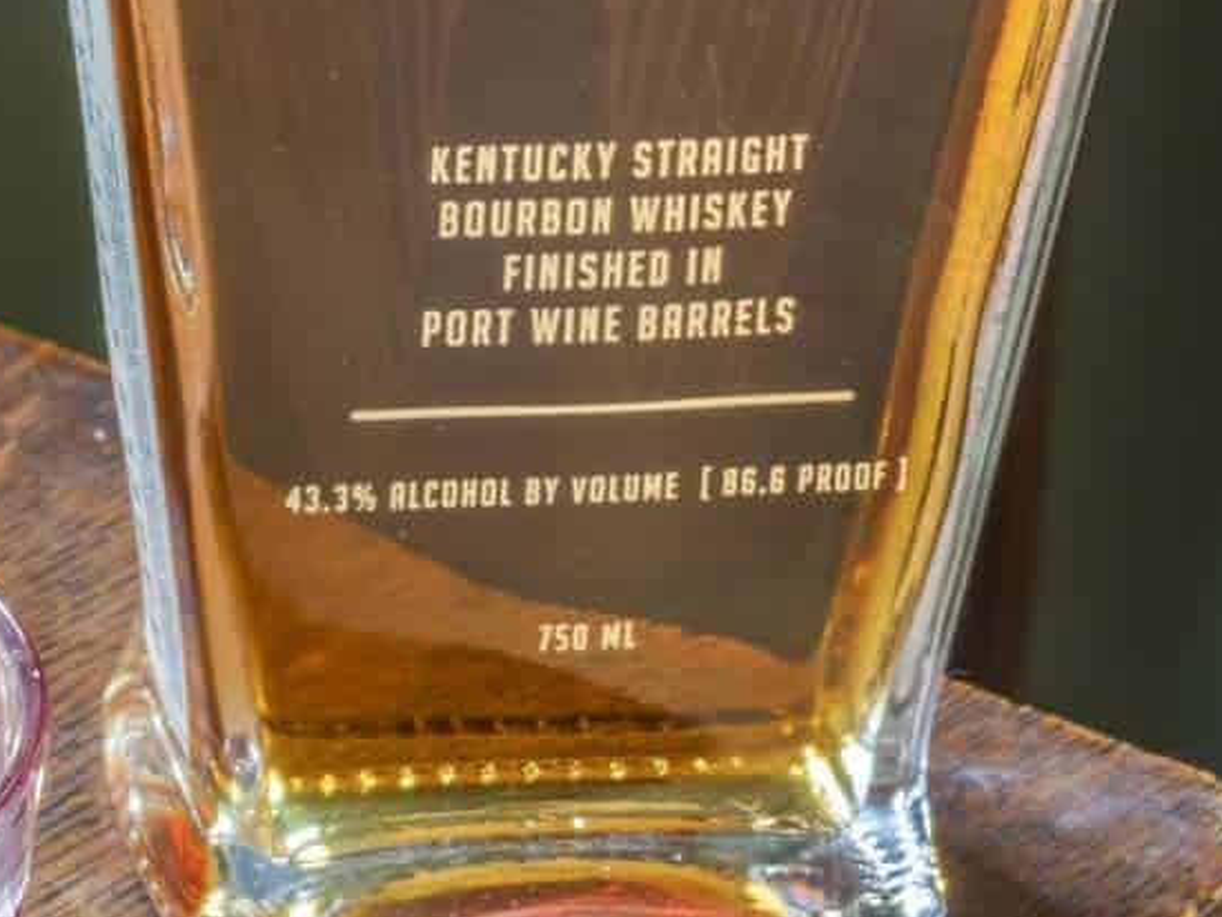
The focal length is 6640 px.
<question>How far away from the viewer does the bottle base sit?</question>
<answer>Approximately 24.9 inches.</answer>
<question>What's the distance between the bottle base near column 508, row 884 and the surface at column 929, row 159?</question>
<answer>Approximately 3.1 inches.</answer>
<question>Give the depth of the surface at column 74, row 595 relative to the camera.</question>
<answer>Approximately 27.5 inches.</answer>
